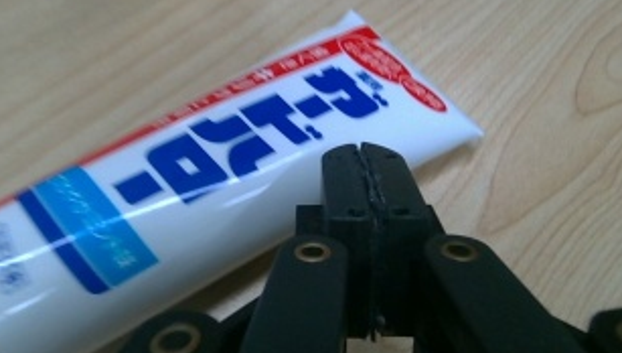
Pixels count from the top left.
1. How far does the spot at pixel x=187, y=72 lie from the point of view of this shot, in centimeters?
About 15.1 cm.
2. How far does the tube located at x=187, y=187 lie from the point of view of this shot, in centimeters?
About 10.2 cm.
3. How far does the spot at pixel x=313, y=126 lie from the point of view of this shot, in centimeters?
About 10.8 cm.
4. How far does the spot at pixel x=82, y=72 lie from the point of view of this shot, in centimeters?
About 15.1 cm.
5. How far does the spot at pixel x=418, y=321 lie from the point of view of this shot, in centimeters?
About 7.8 cm.
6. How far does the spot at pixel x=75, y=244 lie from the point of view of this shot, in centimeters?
About 9.4 cm.
